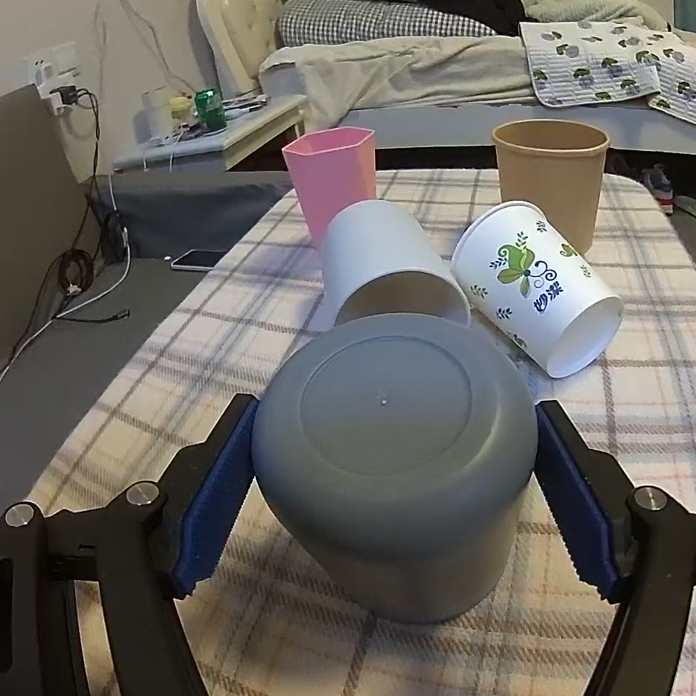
> If the printed paper cup located at (536, 290) and the pink cup located at (333, 181) were slid sideways until both sat on one line of sight from the camera, which would be hidden behind the other, the pink cup located at (333, 181) or the printed paper cup located at (536, 290)?
The pink cup
> Which would a lidar pulse from the camera bounce back from later: the printed paper cup located at (536, 290) or the grey cup located at (398, 467)?
The printed paper cup
> In image coordinates where x increases rightward, what sign, negative or positive, does the horizontal displacement from the brown cup located at (550, 181) to the grey cup located at (398, 467) have?
Negative
> Which side of the grey cup located at (398, 467), right or left from the camera's view, is nearer to the printed paper cup located at (536, 290) for a hand to reach in?
Right
> Suppose the frame gets spun around a half turn. Would the printed paper cup located at (536, 290) then be to the left or right of the white cup located at (387, 268)?
Left
> With equal real widths, which would appear wider in the image: the grey cup located at (398, 467) or the pink cup located at (333, 181)?
The grey cup
